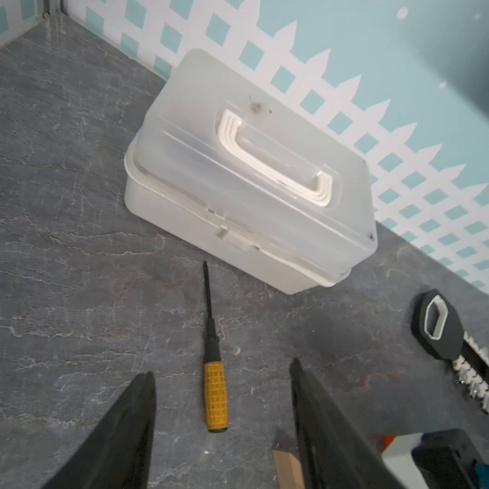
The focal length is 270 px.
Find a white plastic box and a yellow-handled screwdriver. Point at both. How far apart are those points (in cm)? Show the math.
White plastic box: pixel (241, 179), depth ≈ 24.0 cm
Yellow-handled screwdriver: pixel (216, 404), depth ≈ 25.3 cm
Gap in the image plane ≈ 19.4 cm
Depth gap = 25.3 - 24.0 = 1.3 cm
Total distance = √(gap in the image plane² + depth gap²) = √(19.4² + 1.3²) = 19.4 cm
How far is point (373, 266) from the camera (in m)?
0.490
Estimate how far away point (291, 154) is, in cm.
28.0
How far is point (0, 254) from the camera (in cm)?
24.3
